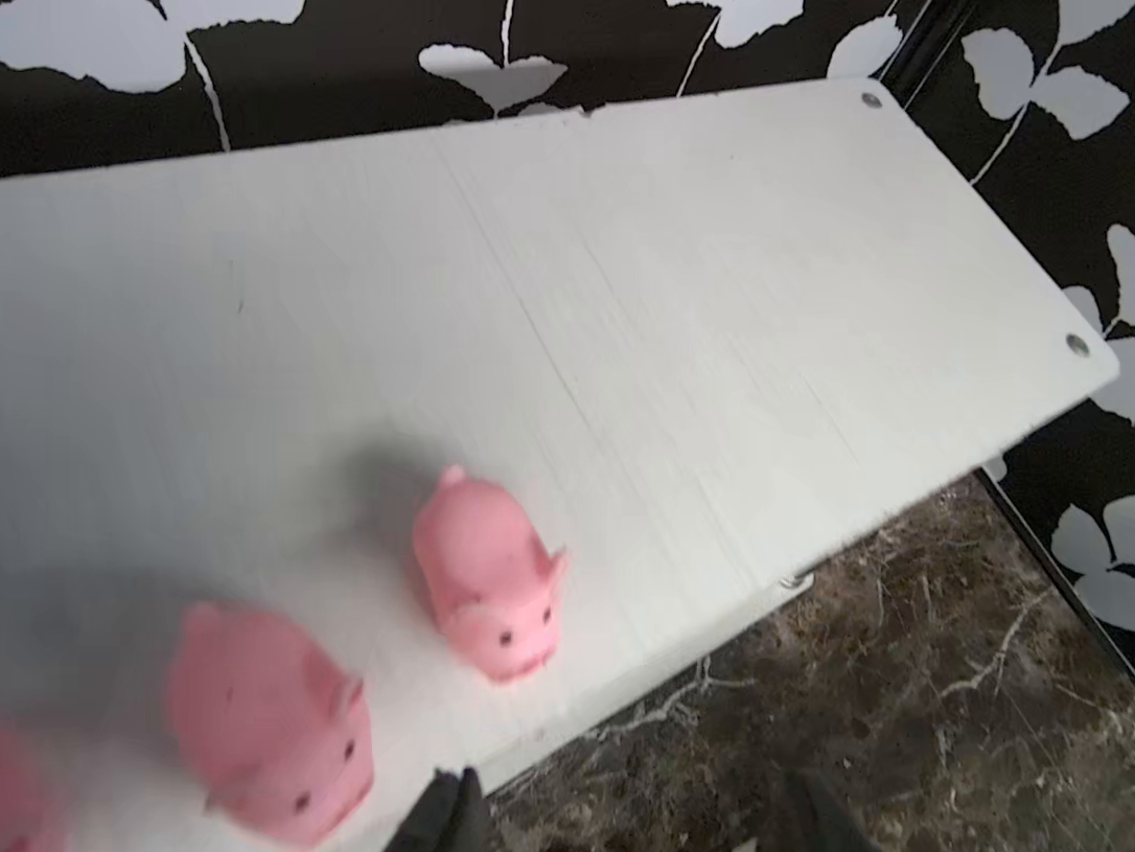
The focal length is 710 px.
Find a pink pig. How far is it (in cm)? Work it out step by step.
Pixel: (267, 713)
Edges: (165, 697), (371, 753)
Apparent span = √((371 - 165)² + (753 - 697)²) = 213 px
Actual span ≈ 4.1 cm
Depth = focal length × actual span / apparent span = 710 × 4.1 / 213 = 13.7 cm
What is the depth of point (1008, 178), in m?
0.73
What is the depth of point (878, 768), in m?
0.56
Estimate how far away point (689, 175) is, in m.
0.30
